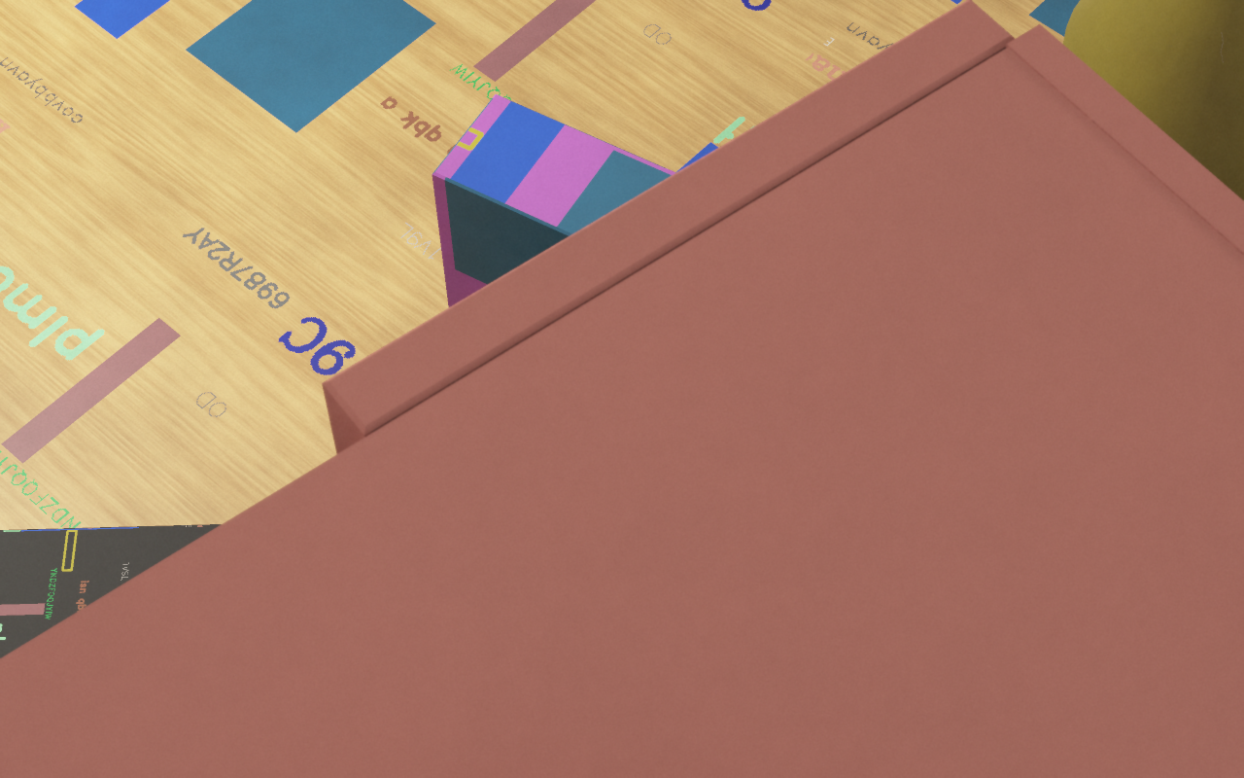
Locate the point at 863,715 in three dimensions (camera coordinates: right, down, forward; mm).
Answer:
(39, 53, 379)

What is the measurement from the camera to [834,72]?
3.322ft

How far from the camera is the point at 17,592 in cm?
80.3

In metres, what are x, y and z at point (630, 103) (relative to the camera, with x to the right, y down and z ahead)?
(0.004, -0.123, 1.004)

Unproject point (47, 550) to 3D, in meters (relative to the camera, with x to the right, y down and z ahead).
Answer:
(-0.201, 0.056, 0.812)

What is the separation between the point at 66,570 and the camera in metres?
0.807

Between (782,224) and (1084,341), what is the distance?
6.0cm

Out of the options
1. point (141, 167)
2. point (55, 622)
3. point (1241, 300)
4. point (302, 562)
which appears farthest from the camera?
point (141, 167)

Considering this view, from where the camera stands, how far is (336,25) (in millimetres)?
1031

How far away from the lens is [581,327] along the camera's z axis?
1.386 ft

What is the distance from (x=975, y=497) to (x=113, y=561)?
474 mm

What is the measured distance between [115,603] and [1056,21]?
722 millimetres

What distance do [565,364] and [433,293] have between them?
1.758ft

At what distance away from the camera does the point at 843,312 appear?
424mm

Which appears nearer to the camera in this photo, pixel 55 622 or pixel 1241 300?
pixel 1241 300

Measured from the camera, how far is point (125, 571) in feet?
2.648

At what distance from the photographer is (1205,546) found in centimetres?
39.5

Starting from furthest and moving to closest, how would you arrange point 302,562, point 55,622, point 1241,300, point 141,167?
point 141,167 > point 55,622 > point 1241,300 > point 302,562

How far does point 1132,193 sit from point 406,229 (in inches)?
22.08

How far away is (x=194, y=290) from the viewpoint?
37.43 inches

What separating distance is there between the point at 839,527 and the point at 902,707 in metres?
0.035

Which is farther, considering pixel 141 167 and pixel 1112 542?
pixel 141 167
